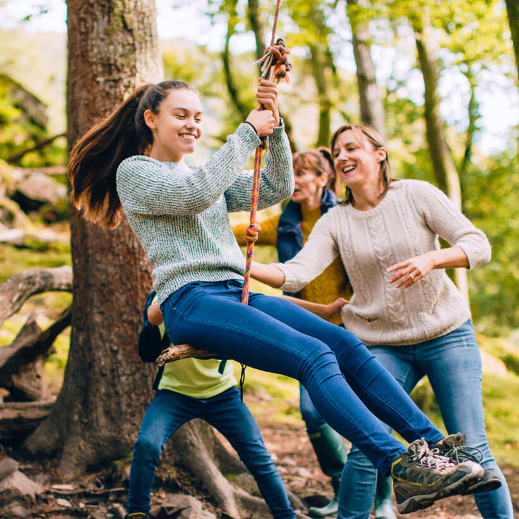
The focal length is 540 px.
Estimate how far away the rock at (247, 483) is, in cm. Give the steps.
Edges: (233, 476), (261, 496)
Real size ~ 25.8 cm
Size in pixels = sqrt((261 - 233)**2 + (496 - 476)**2) = 34 px
Distance = focal length * real size / size in pixels = 540 * 25.8 / 34 = 409.8 cm
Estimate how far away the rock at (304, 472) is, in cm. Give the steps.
Edges: (296, 469), (312, 476)
Real size ~ 14.3 cm
Size in pixels = sqrt((312 - 296)**2 + (476 - 469)**2) = 17 px
Distance = focal length * real size / size in pixels = 540 * 14.3 / 17 = 454.2 cm
